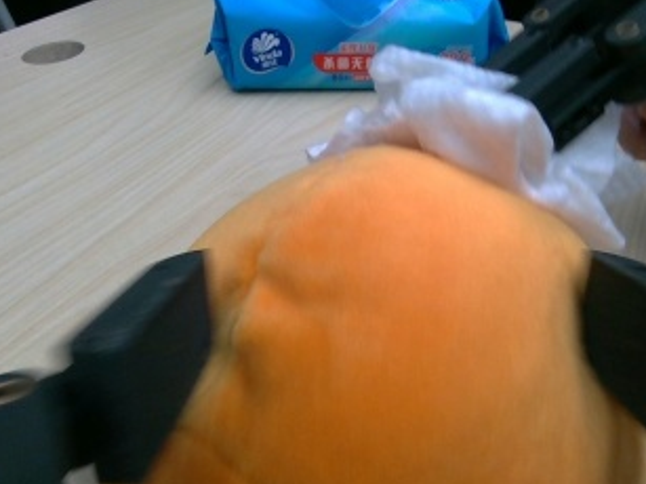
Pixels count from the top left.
How much distance separates the camera from the orange at pixel [381, 329]?
80 millimeters

Compute the depth of point [257, 211] in camera coordinates.
101 millimeters

What is the distance between the camera and point [335, 249]?
87 millimeters

What's the z-distance of point [264, 123] from the camera?
309 millimeters

checking depth order, point [535, 259] or point [604, 19] nearer the camera?
point [535, 259]

Which is closer to the camera if you compare point [3, 270] and point [335, 354]?
point [335, 354]

